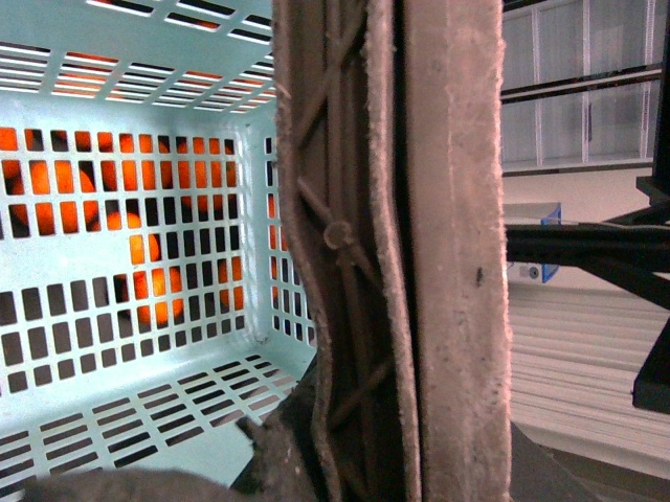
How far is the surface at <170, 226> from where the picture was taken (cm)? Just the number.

32.7

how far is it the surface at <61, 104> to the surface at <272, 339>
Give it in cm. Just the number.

23.7

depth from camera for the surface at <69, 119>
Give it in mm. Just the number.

274

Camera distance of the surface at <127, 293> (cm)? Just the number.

31.4

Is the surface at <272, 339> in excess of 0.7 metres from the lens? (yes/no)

No.

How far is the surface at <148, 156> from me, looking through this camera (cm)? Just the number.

31.0

